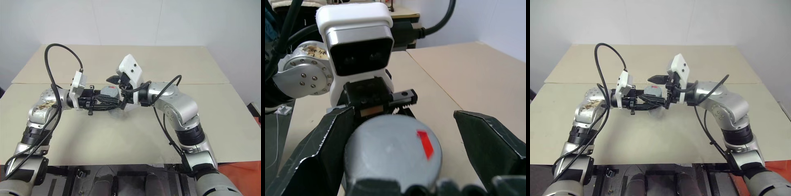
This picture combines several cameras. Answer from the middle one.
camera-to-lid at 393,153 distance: 7.3 centimetres
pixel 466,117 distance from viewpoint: 8.8 centimetres
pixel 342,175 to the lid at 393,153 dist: 2.6 centimetres
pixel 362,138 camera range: 7.9 centimetres
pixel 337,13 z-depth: 9.4 centimetres
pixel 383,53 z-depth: 11.4 centimetres
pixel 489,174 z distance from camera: 7.0 centimetres
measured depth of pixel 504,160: 6.2 centimetres
